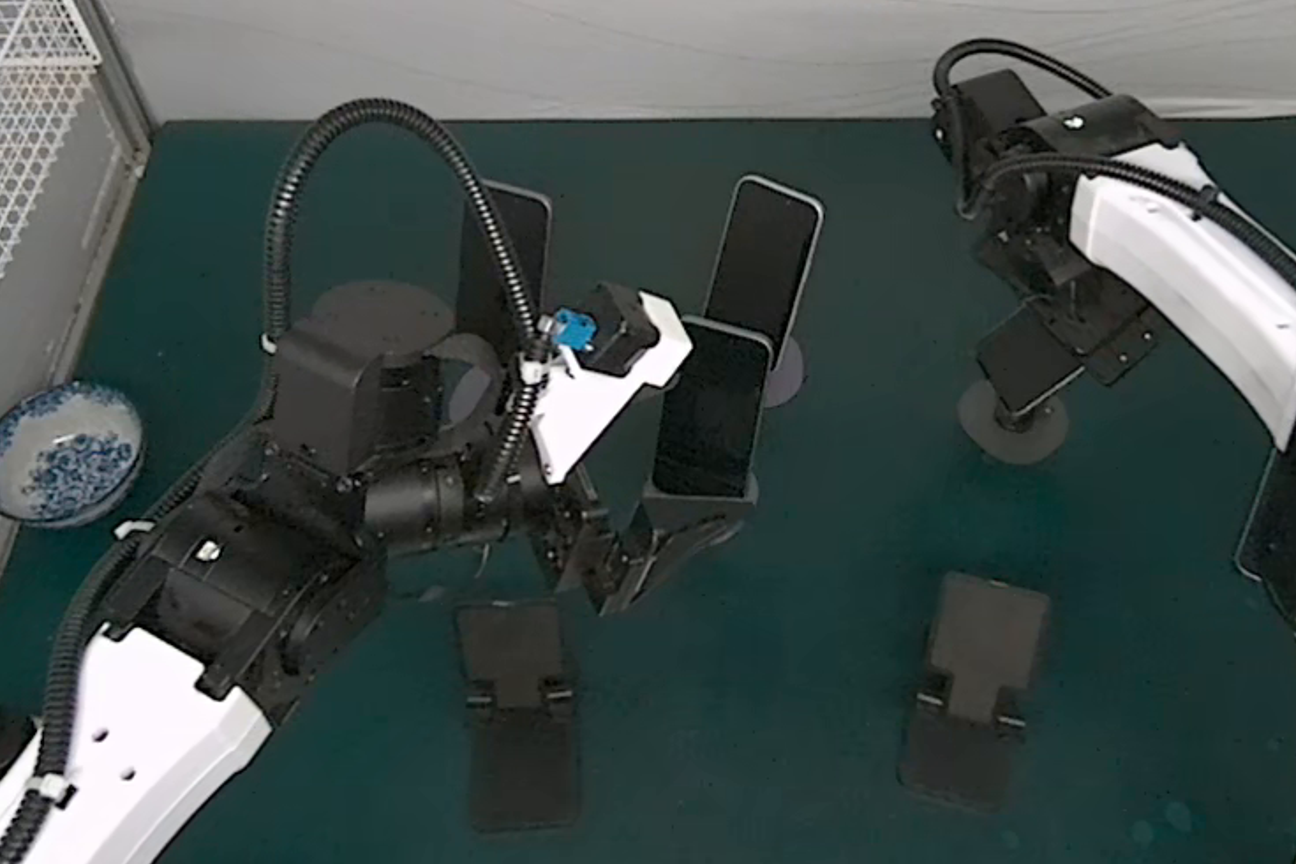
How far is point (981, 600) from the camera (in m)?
0.816
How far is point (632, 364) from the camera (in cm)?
56.9
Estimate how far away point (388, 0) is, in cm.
115.9
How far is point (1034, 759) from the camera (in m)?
0.861
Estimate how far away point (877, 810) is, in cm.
84.2
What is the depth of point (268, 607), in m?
0.488
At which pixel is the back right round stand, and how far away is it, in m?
(1028, 436), 1.031 m
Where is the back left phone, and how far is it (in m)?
(503, 258), 0.551 m
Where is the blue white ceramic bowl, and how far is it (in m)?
(85, 439), 0.998 m
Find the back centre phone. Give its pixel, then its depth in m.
(771, 237), 0.972 m
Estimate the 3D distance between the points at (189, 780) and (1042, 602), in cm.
52.7
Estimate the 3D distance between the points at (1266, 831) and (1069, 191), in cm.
47.0
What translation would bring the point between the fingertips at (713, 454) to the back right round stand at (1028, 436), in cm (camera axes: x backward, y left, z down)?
-36.3, -25.4, 4.5
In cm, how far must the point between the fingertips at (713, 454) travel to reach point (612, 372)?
12.0
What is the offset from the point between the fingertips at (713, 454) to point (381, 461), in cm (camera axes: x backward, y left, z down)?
12.9, 13.9, -1.8
